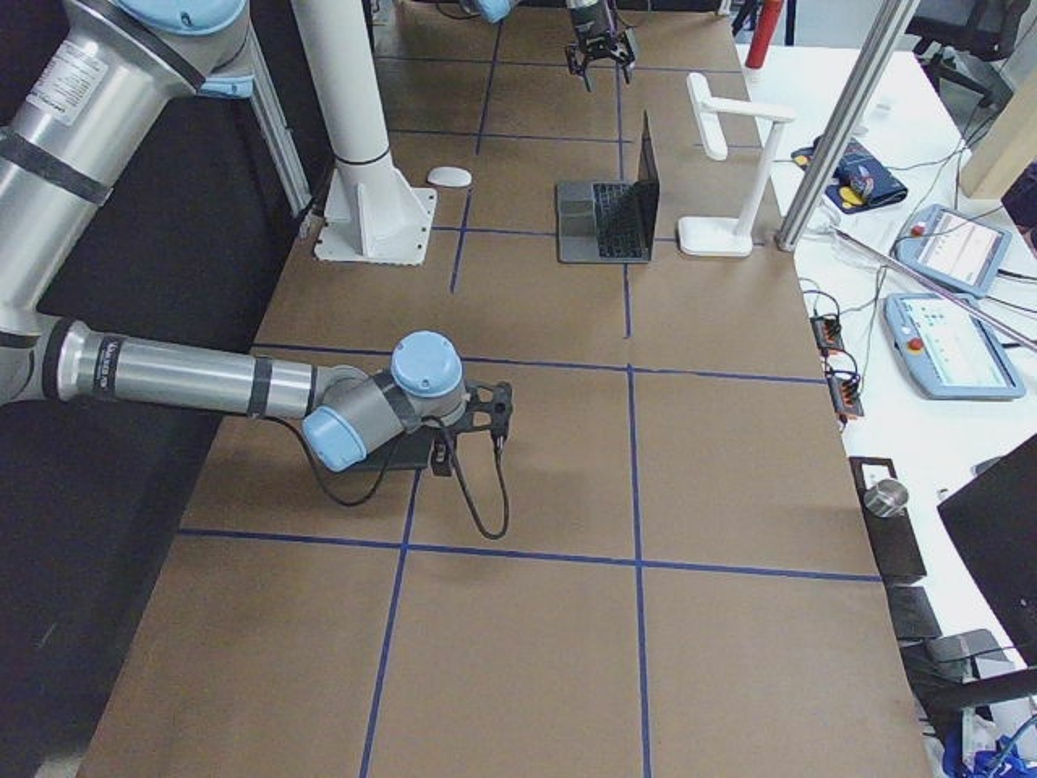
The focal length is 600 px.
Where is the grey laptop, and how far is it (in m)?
(598, 219), 1.493 m
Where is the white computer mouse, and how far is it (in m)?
(439, 175), 1.581 m
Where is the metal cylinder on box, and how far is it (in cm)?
(887, 498), 108.2 cm
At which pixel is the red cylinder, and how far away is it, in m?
(765, 26), 2.006 m
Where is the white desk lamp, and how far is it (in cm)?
(733, 235), 144.2 cm
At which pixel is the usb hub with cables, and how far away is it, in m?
(827, 326), 1.387 m
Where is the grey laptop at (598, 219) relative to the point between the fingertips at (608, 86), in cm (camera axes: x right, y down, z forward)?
0.7, 23.2, 20.3
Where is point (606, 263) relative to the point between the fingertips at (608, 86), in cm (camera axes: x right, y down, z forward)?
1.5, 35.7, 12.2
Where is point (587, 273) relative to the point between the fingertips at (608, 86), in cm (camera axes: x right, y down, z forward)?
-3.3, 38.2, 10.8
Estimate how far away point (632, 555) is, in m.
1.013
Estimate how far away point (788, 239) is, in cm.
142.0
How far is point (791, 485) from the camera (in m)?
1.087
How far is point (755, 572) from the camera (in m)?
0.999
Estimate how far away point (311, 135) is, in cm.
129.6
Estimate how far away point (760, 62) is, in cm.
211.7
